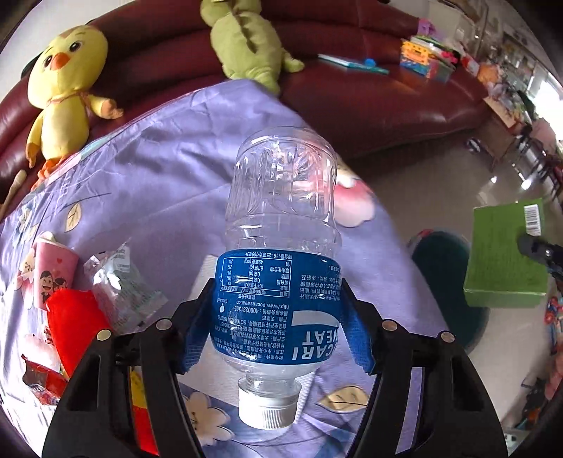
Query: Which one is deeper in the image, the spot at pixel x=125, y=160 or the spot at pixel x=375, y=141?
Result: the spot at pixel x=375, y=141
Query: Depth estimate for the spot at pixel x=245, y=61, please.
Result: 506 mm
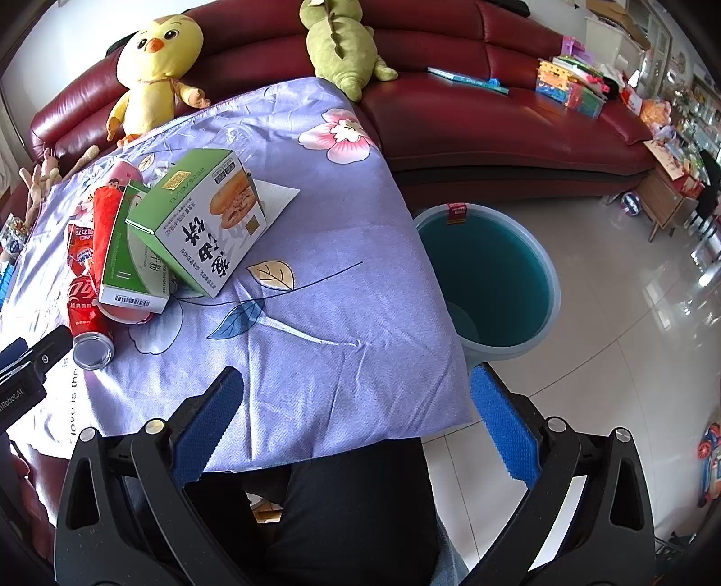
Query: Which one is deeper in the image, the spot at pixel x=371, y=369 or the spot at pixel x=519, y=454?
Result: the spot at pixel x=371, y=369
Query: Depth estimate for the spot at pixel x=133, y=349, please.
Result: 208 mm
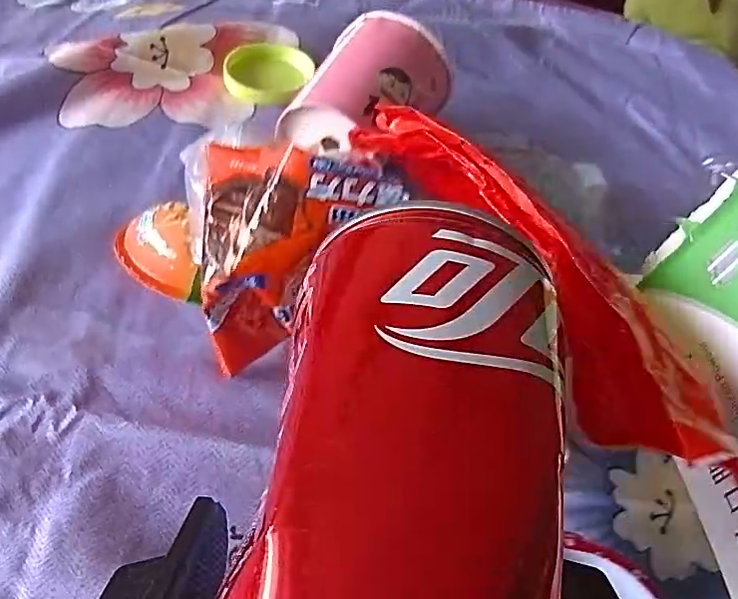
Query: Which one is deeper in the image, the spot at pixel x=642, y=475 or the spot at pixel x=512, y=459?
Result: the spot at pixel x=642, y=475
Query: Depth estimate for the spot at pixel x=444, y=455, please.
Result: 82 mm
